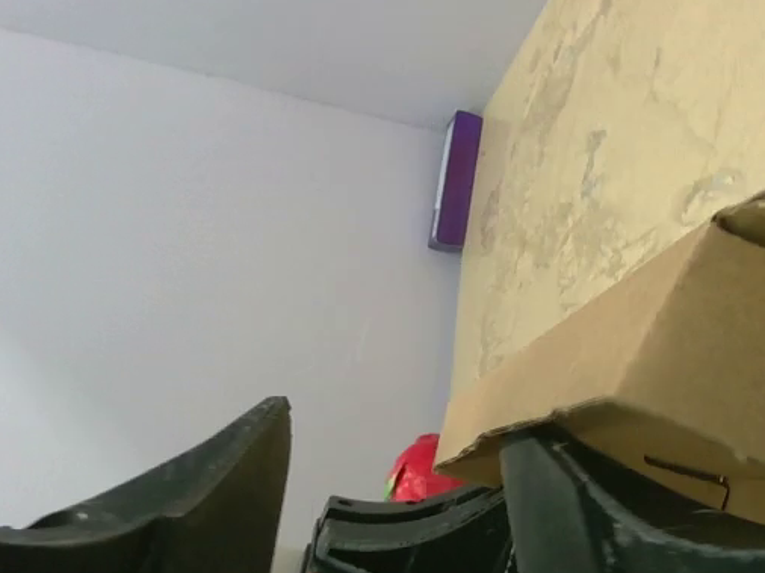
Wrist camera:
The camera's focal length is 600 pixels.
With the gripper as reference, the box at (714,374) sits to the right.
